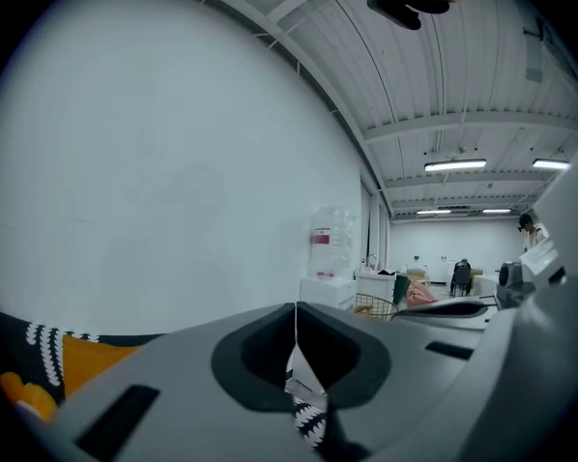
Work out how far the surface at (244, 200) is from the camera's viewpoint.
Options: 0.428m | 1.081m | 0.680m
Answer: 0.680m
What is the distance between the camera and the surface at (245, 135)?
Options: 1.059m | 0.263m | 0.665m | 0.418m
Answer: 0.665m
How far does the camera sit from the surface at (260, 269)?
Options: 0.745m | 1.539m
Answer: 0.745m
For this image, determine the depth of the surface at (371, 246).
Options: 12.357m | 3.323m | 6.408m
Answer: 3.323m
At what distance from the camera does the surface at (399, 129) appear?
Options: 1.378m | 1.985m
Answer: 1.378m
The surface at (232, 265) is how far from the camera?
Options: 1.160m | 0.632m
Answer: 0.632m
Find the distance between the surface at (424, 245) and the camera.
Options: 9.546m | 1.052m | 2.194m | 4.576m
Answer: 4.576m
